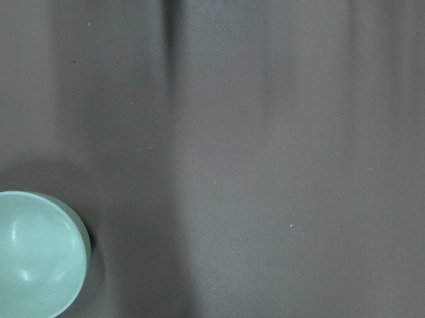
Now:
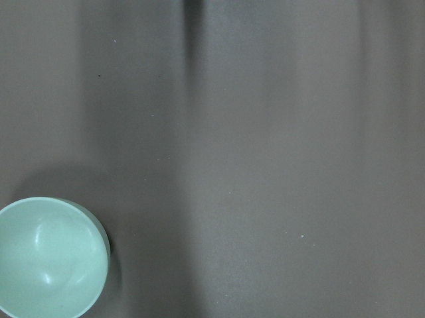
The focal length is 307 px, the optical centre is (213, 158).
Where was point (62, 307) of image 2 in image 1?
[42, 304]
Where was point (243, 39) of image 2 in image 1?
[225, 20]
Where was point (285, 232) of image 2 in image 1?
[274, 221]
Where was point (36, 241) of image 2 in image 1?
[13, 237]
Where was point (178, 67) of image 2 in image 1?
[158, 51]
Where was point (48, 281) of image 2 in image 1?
[27, 278]
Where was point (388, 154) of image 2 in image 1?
[379, 139]
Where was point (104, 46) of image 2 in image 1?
[78, 29]
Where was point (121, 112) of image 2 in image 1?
[98, 100]
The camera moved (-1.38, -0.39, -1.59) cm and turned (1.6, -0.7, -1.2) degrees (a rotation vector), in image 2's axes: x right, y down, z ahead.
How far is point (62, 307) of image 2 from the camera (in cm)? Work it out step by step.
Same point in image 1: (42, 304)
Lens distortion: small
With the camera's turn undone = (42, 304) rotated by (-1.6, 0.7, 1.2) degrees = (41, 310)
Shift in x = 41 - 62 = -21 px
Pixels from centre = 41 - 213 = -172 px
Depth = (focal length · move right - pixels from centre · move ahead) / shift = (307 · (-1.38) - (-172) · (-1.59)) / (-21) = (-423.66 - 273.48) / (-21) = -697.14 / (-21) = 33.2 cm
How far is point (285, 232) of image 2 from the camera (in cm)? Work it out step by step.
Same point in image 1: (274, 221)
Lens distortion: small
With the camera's turn undone = (274, 221) rotated by (-1.6, 0.7, 1.2) degrees = (277, 231)
Shift in x = 277 - 285 = -8 px, too small to triangulate
Depth by eye ≈ 36.0 cm
